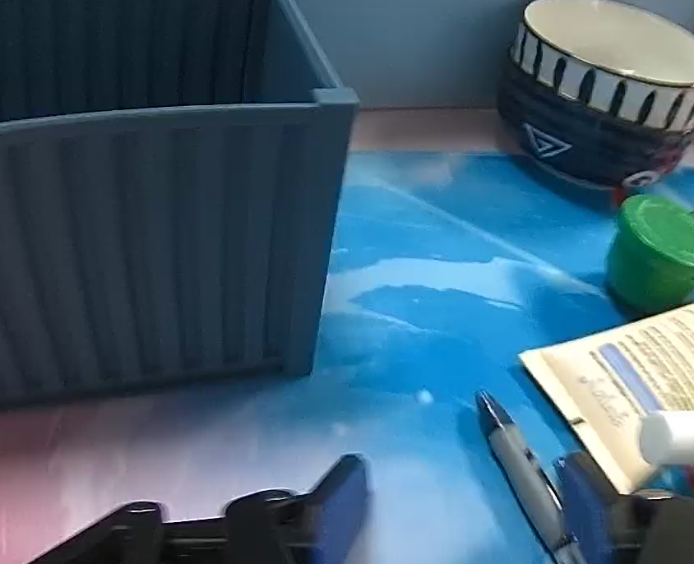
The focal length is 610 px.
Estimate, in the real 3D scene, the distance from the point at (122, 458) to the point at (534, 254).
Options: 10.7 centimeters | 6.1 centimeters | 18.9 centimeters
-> 18.9 centimeters
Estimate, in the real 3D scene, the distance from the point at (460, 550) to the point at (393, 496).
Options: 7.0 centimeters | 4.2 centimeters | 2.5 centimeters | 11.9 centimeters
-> 2.5 centimeters
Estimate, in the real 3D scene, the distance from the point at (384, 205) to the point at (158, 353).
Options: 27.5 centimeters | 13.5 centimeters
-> 13.5 centimeters
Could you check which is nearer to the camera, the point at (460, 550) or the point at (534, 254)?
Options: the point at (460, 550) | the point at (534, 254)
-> the point at (460, 550)
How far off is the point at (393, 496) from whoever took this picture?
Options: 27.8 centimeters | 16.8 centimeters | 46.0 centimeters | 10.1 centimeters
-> 16.8 centimeters
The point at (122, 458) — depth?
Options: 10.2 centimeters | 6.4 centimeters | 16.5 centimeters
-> 16.5 centimeters
